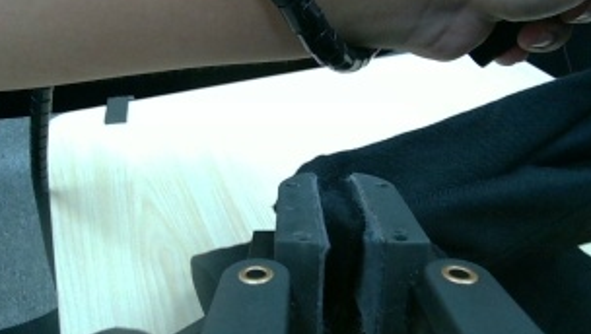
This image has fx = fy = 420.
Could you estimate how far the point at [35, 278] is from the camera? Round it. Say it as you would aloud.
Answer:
ninety-seven centimetres
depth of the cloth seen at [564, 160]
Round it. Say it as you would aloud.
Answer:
fourteen centimetres
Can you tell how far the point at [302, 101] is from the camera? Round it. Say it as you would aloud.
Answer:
forty-six centimetres
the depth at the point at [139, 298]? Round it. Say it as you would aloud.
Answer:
twenty-seven centimetres
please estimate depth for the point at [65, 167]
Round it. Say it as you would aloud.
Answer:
thirty-six centimetres
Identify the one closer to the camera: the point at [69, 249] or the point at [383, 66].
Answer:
the point at [69, 249]
